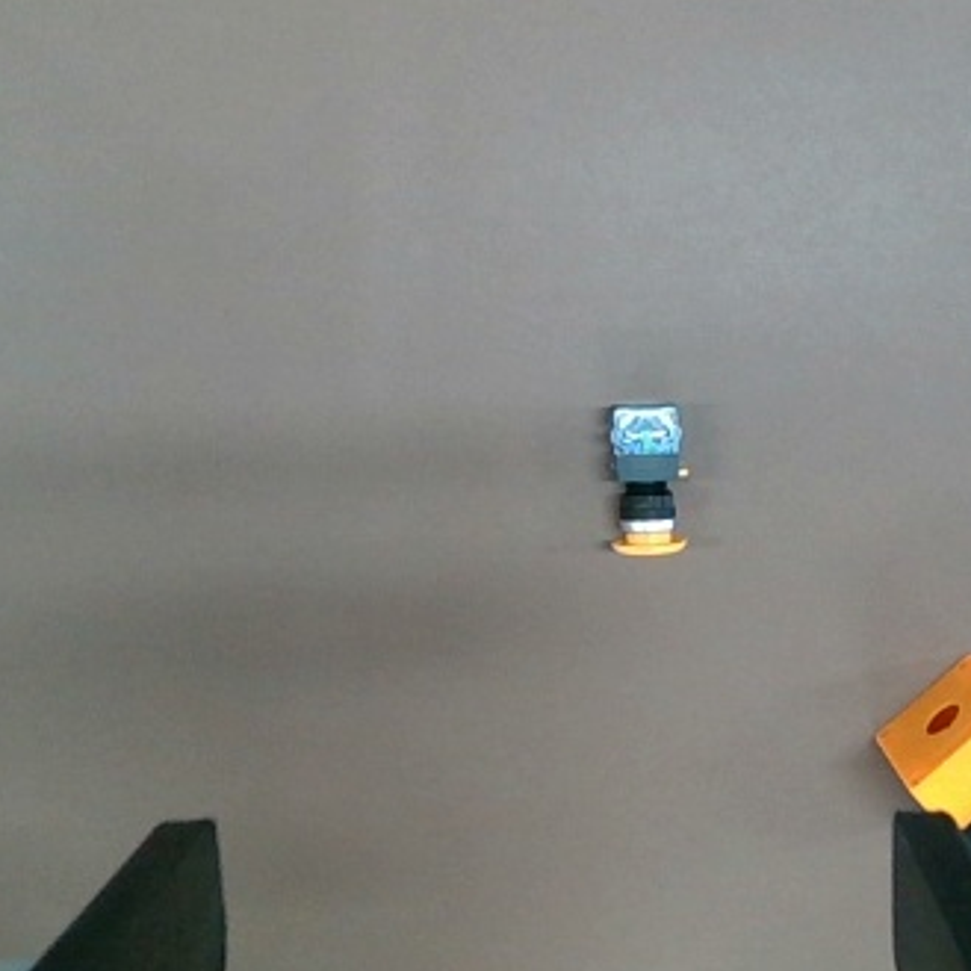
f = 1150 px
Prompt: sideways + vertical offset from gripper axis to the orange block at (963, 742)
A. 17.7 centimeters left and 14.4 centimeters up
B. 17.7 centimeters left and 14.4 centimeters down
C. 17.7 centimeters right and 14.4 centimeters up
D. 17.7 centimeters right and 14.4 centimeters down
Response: D

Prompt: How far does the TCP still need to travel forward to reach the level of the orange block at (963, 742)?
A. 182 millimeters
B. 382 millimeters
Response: B

